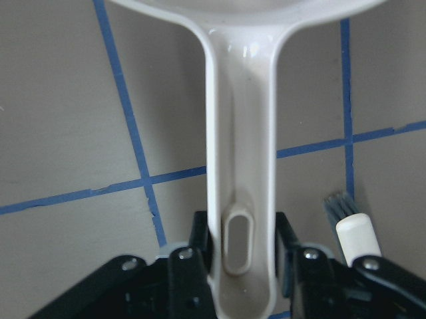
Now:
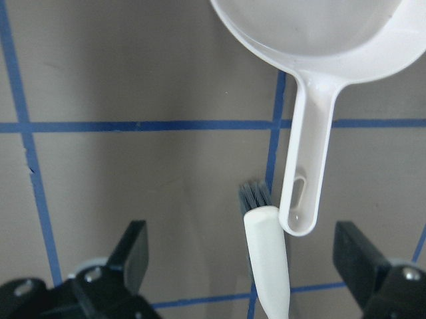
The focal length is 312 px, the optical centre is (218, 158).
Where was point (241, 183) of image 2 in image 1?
[325, 197]
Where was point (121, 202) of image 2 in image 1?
hidden
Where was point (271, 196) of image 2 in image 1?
[355, 204]
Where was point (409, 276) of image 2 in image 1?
on the gripper
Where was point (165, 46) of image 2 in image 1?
hidden
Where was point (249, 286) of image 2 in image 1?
hidden
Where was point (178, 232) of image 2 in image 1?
hidden
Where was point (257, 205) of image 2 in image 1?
[346, 214]
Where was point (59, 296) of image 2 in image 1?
on the gripper
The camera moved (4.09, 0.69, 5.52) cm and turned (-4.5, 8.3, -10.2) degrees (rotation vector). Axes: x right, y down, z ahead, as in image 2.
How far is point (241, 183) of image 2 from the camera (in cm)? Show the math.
Same point in image 1: (325, 197)
Lens distortion: small
With the camera's turn undone = (325, 197) rotated by (4.5, -8.3, 10.2) degrees = (270, 185)
Disparity in x = 270 - 241 = 29 px
Pixels from centre = 270 - 218 = 52 px
Depth = (focal length * move right - pixels from centre * move ahead) / disparity = (312 * 4.09 - 52 * 5.52) / 29 = (1276.08 - 287.04) / 29 = 989.04 / 29 = 34.1 cm
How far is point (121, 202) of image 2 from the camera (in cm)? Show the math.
Same point in image 1: hidden, so can't triangulate
Depth ≈ 31.6 cm
